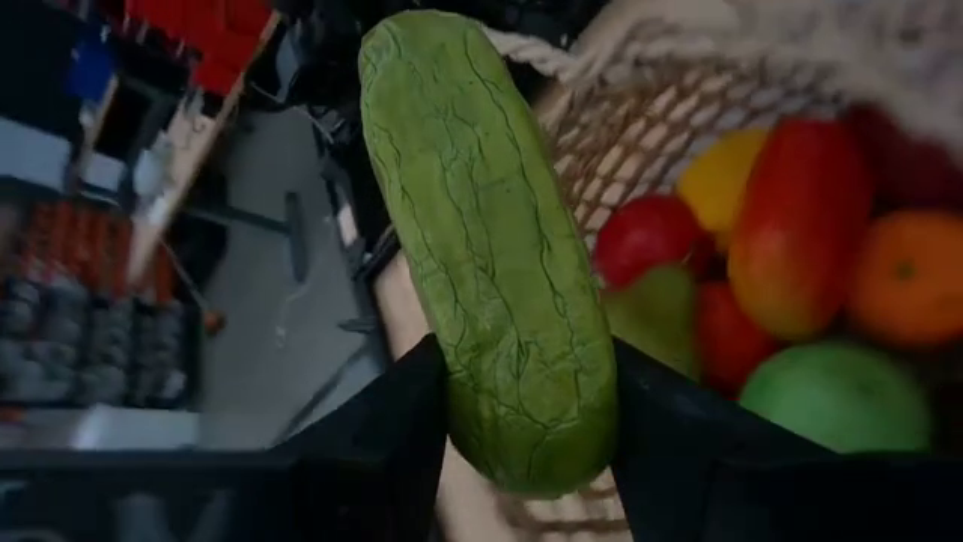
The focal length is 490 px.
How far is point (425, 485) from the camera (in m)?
0.077
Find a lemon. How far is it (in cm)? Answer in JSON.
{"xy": [710, 187], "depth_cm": 30.9}
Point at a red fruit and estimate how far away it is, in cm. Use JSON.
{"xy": [653, 235], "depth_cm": 31.2}
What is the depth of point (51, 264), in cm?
348.6
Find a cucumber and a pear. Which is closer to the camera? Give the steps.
Cucumber: at (492, 246), depth ≈ 9.2 cm
Pear: at (650, 309), depth ≈ 26.8 cm
Depths: 9.2 < 26.8
Closer: cucumber
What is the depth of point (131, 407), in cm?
343.9
